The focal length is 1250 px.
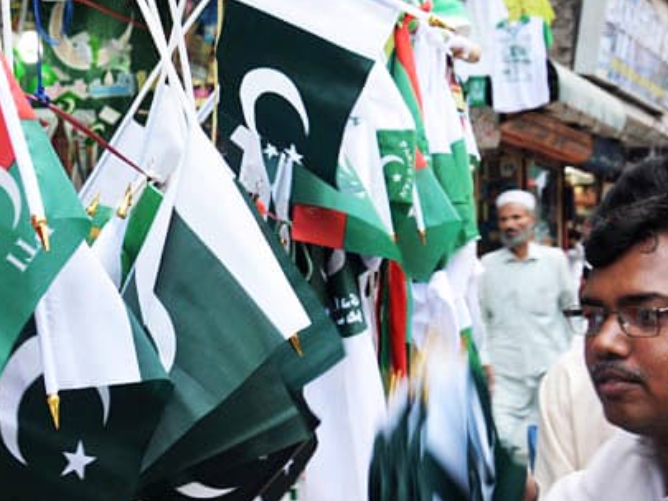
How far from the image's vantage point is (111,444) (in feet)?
6.16

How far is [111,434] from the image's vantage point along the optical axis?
1.88m

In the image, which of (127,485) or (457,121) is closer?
(127,485)

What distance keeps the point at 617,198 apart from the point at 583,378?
94 cm

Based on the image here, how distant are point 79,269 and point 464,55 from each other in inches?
84.3

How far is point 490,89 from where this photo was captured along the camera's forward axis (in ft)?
32.1

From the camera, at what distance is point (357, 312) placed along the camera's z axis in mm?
2942

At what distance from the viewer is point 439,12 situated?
153 inches

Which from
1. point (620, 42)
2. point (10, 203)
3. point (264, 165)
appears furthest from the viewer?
point (620, 42)

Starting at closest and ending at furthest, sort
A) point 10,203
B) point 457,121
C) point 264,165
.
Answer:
point 10,203, point 264,165, point 457,121

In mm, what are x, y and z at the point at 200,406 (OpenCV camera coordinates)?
(-214, 249, 2003)

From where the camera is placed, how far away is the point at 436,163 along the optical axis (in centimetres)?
351

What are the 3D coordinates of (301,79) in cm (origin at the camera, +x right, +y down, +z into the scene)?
(-7, -35, 257)

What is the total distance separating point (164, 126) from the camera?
2.29 meters

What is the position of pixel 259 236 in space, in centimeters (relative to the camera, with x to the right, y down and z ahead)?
(-13, -2, 216)

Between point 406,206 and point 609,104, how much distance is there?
976cm

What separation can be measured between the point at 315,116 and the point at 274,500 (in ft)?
2.54

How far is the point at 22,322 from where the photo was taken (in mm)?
1682

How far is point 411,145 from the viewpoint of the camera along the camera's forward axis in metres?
3.14

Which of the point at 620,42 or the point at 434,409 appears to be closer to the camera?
the point at 434,409

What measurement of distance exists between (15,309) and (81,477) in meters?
0.32

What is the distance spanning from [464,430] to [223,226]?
99 cm
